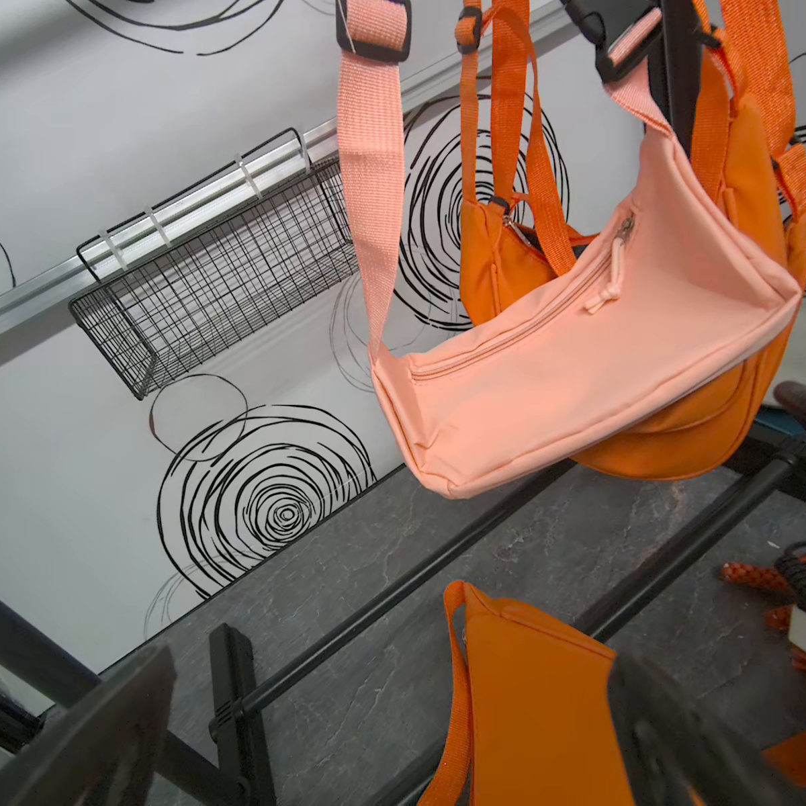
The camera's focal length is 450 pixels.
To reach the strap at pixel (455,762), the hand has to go right.
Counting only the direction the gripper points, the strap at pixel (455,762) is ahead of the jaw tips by twelve centimetres.
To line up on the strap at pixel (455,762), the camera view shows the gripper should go down.
